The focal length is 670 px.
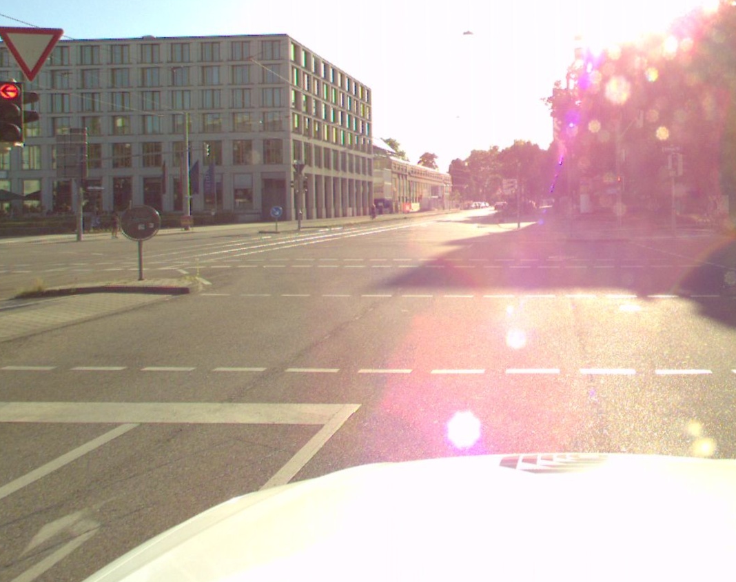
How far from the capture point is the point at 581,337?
7.54 metres

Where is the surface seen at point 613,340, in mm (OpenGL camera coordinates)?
(2820, -597, -7403)

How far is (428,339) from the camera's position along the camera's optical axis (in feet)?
26.1

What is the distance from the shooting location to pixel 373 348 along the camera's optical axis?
7.60m

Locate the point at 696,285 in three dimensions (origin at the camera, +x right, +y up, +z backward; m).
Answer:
(6.10, 0.01, -11.56)

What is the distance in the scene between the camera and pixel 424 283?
44.4 ft

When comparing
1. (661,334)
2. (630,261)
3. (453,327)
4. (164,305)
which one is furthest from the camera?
(630,261)

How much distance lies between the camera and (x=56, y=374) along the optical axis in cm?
748

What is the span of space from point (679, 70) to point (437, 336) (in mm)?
38766

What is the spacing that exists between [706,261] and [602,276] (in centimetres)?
406

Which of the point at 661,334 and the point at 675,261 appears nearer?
the point at 661,334

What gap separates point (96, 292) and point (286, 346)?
21.5ft

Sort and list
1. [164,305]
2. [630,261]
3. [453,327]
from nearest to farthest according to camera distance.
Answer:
[453,327], [164,305], [630,261]

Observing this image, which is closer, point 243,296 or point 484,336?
point 484,336

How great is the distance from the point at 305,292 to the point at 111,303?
2869 millimetres

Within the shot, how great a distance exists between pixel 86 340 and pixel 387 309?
3696mm

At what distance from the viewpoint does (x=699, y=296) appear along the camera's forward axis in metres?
10.3

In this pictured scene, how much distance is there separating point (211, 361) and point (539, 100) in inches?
1843

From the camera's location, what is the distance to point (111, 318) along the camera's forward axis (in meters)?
10.5

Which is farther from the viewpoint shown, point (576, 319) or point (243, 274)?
point (243, 274)

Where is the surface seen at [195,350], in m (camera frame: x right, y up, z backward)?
(-1.71, -0.59, -8.01)

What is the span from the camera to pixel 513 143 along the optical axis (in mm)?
73186

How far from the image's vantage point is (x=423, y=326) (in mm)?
8749
